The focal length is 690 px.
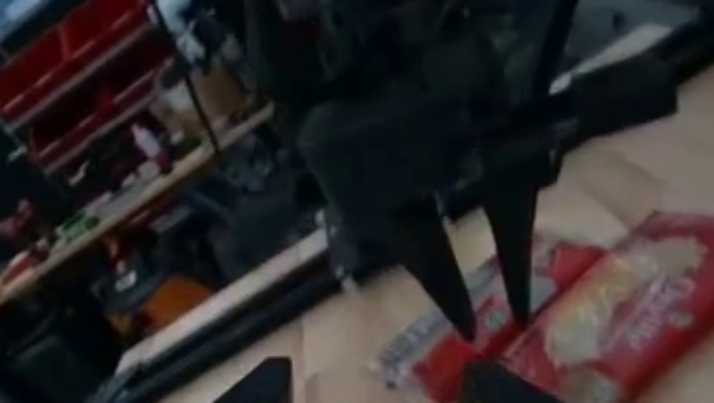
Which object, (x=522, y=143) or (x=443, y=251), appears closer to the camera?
(x=522, y=143)

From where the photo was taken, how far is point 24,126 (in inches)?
146.30

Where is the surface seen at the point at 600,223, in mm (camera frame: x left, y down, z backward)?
(-181, 18, -523)

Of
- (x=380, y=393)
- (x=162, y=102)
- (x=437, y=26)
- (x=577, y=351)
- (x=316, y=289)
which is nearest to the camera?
(x=437, y=26)

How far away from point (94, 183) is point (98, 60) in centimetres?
72.8

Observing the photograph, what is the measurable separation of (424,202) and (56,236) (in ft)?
10.07

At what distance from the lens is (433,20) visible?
26.3 centimetres

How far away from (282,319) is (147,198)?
226.9 cm

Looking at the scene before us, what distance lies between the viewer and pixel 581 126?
25.9 cm

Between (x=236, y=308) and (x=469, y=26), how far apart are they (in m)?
0.54

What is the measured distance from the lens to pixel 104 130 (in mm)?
3535

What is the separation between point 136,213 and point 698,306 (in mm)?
2692

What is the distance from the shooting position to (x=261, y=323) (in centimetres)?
68.5

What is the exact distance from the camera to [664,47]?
26.59 inches

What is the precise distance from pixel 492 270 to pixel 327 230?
27.8cm

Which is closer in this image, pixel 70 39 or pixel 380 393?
pixel 380 393

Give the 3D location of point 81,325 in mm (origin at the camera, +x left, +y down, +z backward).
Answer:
(1204, 539, -2893)

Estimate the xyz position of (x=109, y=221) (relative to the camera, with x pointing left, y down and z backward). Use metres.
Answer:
(1.040, 0.086, -2.827)

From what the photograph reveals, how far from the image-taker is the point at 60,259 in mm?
2778

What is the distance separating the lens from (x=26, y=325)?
2.93 m

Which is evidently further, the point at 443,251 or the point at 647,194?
the point at 647,194

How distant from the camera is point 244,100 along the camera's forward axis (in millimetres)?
2942

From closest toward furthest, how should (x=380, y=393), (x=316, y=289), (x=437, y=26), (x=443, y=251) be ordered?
(x=437, y=26) → (x=443, y=251) → (x=380, y=393) → (x=316, y=289)
